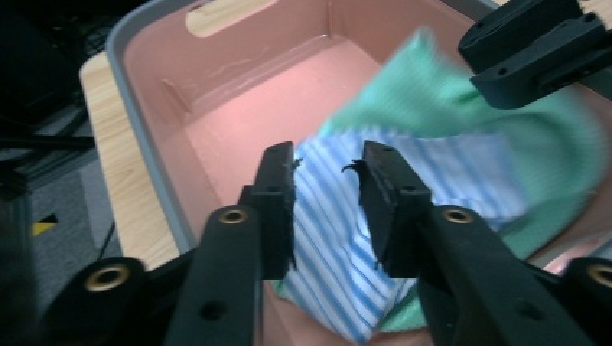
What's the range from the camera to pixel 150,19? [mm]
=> 221
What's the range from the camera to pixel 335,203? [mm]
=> 181
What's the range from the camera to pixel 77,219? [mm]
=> 1048
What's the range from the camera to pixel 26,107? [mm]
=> 1149
